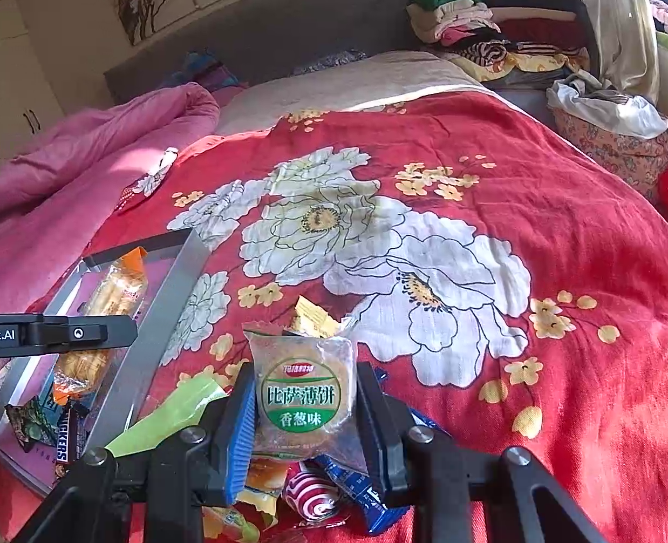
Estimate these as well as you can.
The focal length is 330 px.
**Question:** Distance of the chocolate bar at pixel (63, 440) from the lens?
**Answer:** 171 millimeters from the camera.

**Question:** How much extra depth does the surface at (249, 176) have over the surface at (489, 508)?
**Answer:** by 413 millimeters

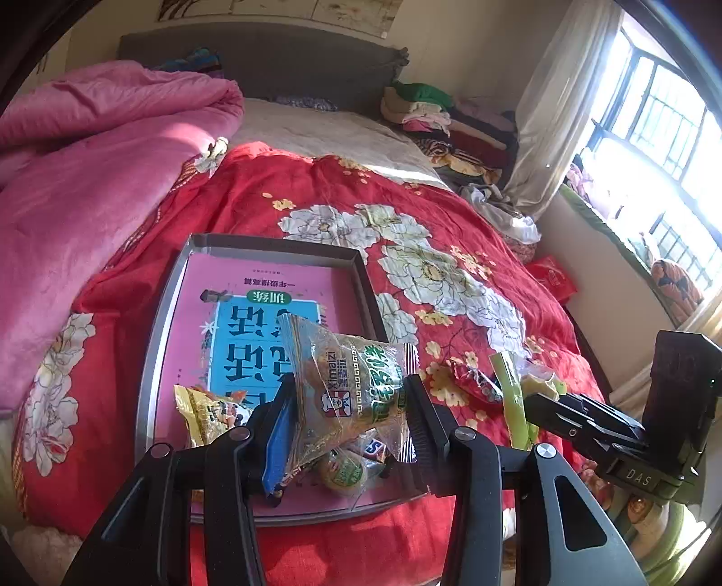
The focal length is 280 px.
**Question:** Distance of the yellow packet at pixel (207, 412) from the lens?
**Answer:** 138 millimeters from the camera.

**Question:** How much extra depth does the surface at (428, 304) have over the grey tray at pixel (150, 361)?
**Answer:** by 187 millimeters

